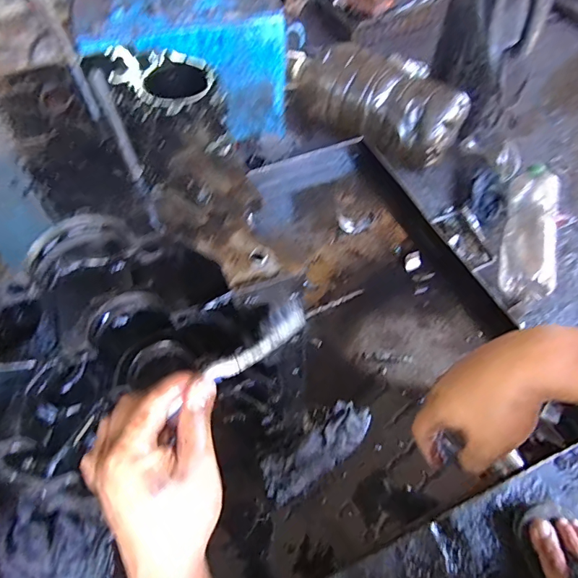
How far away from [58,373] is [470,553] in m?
0.567

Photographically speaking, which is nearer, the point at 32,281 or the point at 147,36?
the point at 32,281

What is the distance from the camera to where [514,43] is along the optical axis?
809mm

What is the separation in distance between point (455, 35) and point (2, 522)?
1145mm

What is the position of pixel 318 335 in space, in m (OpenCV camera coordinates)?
(0.051, 0.078, 0.733)

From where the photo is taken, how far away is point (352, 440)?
61.9cm

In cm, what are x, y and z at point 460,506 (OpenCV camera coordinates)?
(24.3, 30.7, 61.4)

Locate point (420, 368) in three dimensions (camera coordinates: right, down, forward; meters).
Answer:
(0.217, 0.129, 0.710)

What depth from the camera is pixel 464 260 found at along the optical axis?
790mm

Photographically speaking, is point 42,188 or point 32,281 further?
point 42,188

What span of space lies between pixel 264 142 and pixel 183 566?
2.700 feet

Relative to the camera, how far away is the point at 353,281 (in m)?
0.802

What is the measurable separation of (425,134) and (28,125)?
70.0 cm

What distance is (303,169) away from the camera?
912 millimetres

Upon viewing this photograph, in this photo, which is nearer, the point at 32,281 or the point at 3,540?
the point at 32,281

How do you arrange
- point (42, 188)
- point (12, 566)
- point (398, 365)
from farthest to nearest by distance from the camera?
point (398, 365)
point (12, 566)
point (42, 188)

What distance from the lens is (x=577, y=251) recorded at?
0.840 meters

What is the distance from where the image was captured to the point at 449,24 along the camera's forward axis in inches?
35.30

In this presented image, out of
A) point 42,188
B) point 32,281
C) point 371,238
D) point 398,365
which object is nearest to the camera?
point 32,281

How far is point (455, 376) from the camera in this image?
0.333 meters

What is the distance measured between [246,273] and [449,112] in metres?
0.717

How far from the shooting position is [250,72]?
0.818 m

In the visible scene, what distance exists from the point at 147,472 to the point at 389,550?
453 millimetres
